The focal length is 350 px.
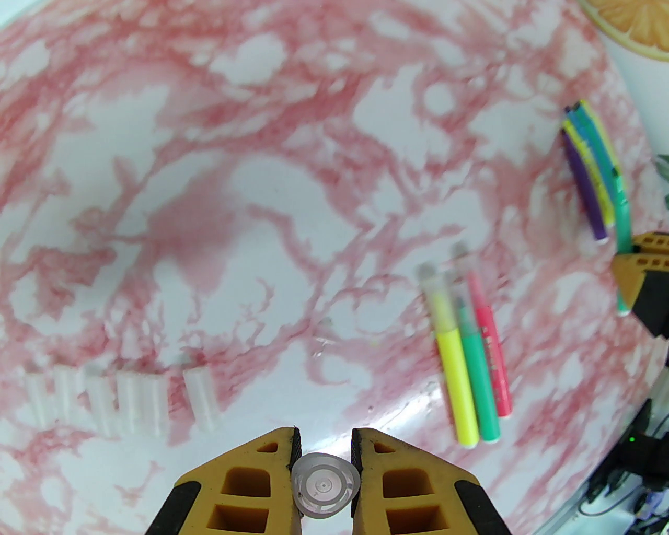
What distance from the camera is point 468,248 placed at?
0.757ft

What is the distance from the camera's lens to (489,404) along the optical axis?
0.22 meters

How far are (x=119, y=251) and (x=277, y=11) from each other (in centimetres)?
19.5

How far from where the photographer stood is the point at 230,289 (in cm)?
19.1

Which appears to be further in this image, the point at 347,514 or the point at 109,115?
the point at 347,514

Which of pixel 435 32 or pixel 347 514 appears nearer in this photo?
pixel 347 514

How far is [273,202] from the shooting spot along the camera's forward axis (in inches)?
7.81

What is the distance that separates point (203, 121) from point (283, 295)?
11.4 cm

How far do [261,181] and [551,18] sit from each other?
1.491ft

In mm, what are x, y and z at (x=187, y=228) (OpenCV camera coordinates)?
(-76, -23, 186)

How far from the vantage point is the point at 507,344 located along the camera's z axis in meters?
0.24

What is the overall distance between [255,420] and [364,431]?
0.13 m

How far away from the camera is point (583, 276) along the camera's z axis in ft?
0.89

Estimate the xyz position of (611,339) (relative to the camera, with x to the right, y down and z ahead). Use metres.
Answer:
(0.323, 0.079, 0.288)

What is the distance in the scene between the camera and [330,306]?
0.21 meters

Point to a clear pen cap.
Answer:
(325, 487)

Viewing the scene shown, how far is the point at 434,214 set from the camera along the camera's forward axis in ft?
0.74

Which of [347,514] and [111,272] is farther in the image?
[347,514]
